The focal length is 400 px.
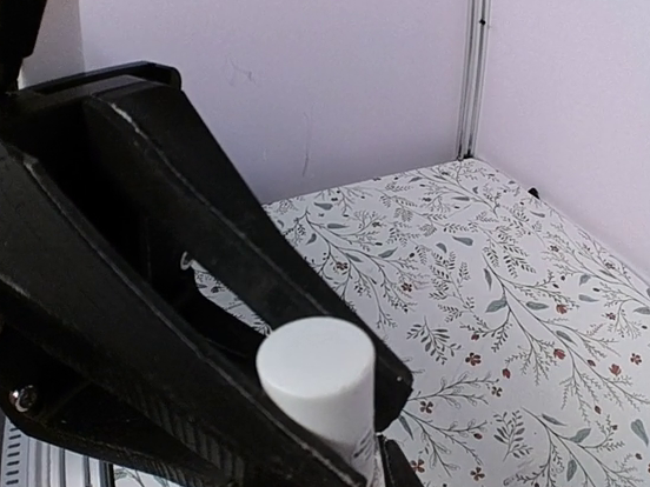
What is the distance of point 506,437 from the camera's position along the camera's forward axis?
31.6 centimetres

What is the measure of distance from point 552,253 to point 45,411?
59.9cm

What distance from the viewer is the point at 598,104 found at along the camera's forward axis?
0.491m

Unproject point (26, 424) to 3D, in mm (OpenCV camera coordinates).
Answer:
(-70, 42, 69)

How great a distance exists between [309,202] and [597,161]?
478mm

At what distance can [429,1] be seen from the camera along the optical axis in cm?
61.6

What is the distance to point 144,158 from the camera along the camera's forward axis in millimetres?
62

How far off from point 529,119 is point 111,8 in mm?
705

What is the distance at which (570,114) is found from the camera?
0.550 meters

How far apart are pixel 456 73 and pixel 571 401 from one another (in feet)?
2.070

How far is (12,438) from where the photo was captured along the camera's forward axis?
1.011 feet

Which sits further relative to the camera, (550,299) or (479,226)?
(479,226)

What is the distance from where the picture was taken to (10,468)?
279mm

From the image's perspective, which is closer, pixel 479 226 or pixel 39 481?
pixel 39 481

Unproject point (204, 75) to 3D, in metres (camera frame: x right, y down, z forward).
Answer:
(-0.184, -0.258, 0.561)

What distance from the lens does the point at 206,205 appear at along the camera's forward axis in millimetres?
61

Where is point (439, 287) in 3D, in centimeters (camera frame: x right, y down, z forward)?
(14.2, 5.4, 48.2)

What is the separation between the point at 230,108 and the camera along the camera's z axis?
0.607 metres

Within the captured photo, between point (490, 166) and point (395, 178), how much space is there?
207 mm

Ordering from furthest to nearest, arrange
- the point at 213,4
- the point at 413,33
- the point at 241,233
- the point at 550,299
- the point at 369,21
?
the point at 413,33 → the point at 369,21 → the point at 213,4 → the point at 550,299 → the point at 241,233

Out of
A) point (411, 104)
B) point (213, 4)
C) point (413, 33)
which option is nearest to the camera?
point (213, 4)

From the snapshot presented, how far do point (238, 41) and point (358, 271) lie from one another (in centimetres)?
38.7
